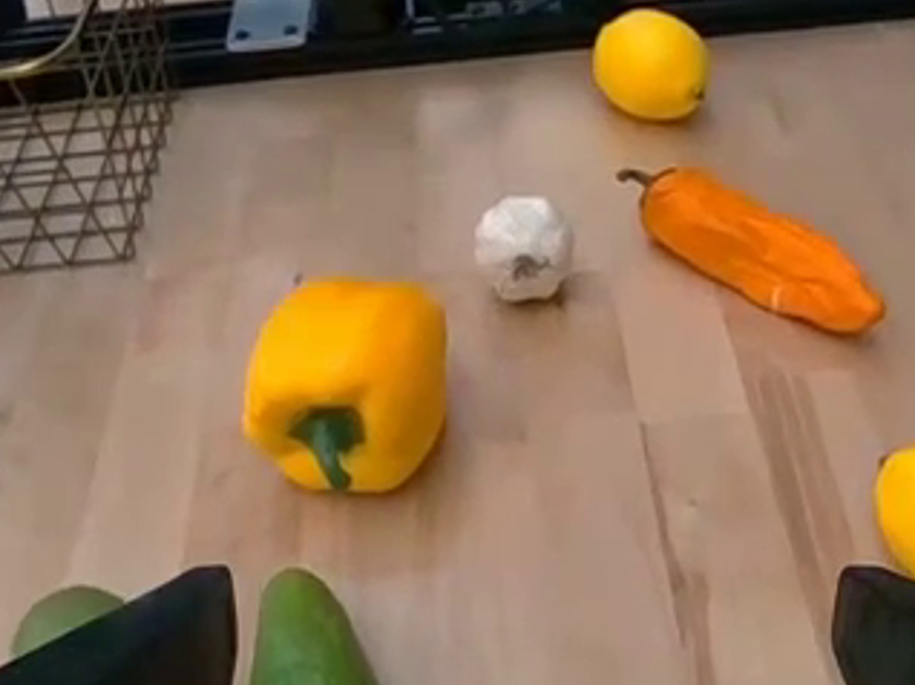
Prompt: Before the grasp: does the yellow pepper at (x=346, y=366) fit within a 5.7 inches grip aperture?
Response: yes

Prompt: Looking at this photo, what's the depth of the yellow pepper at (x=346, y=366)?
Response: 0.332 meters

